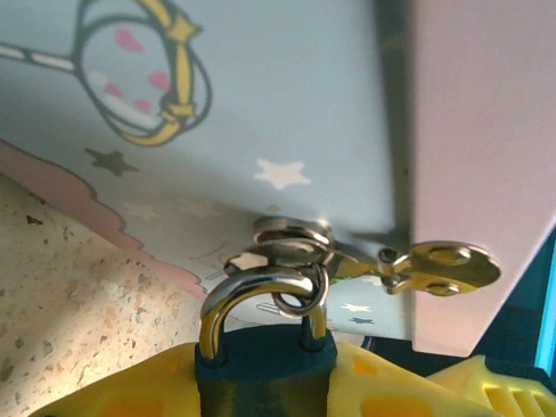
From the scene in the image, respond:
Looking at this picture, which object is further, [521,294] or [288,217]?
[521,294]

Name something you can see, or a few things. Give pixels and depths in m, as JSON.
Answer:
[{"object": "gold clasp", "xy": [441, 266], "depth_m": 0.066}, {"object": "padlock", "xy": [264, 390], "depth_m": 0.072}, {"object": "pale blue tin", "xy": [179, 72], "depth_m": 0.043}]

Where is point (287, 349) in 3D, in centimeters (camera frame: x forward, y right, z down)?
(7.9, 0.2, 2.5)

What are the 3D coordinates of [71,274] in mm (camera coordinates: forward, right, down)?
(98, -47, 15)

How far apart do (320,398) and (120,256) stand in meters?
0.06

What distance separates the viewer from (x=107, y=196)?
0.07 m

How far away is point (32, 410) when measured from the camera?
63mm

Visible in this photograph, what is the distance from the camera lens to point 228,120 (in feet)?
0.16

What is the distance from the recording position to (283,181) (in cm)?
5.8

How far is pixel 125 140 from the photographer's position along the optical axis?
5.5cm

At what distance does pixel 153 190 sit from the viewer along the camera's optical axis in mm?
67

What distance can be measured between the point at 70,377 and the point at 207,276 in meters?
0.04

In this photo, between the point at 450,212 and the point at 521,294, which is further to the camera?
the point at 521,294

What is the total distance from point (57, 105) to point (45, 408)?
4.5 cm

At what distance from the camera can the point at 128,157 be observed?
59 millimetres

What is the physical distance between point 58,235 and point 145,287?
1.44 inches

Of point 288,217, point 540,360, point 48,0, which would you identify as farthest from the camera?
point 540,360

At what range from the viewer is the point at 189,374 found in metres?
0.08
